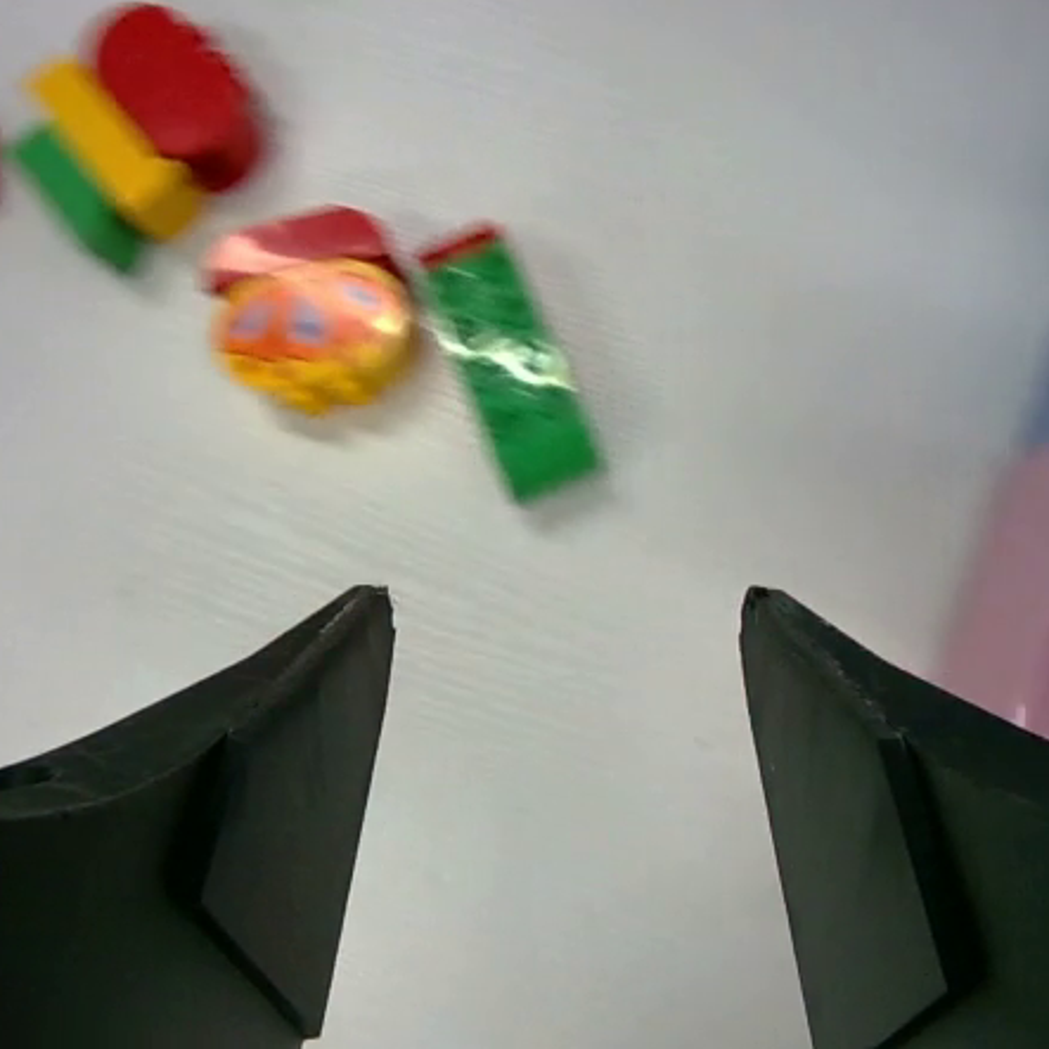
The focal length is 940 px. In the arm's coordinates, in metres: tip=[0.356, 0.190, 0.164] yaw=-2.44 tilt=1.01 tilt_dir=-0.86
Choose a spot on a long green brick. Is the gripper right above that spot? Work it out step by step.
Long green brick: at (517, 375)
Going straight down, the gripper lands at: (583, 614)
Gap right in the picture: about -0.019 m
Gap up in the picture: about 0.074 m
Picture right, in the arm's axes = (cos(yaw), sin(yaw)) = (cos(-2.44), sin(-2.44)) = (-0.764, -0.645)
Picture up, in the arm's axes = (-sin(yaw), cos(yaw)) = (0.645, -0.764)
Move = gap right * picture right + gap up * picture up = -0.019 * (-0.764, -0.645) + 0.074 * (0.645, -0.764) = (0.062, -0.044) m
New position = tip + move = (0.356, 0.190) + (0.062, -0.044) = (0.418, 0.146) m
Length of the move = sqrt(0.062^2 + (-0.044)^2) = 0.076 m
Lined up (within 0.02 m)? 0.076 >= 0.02, so no
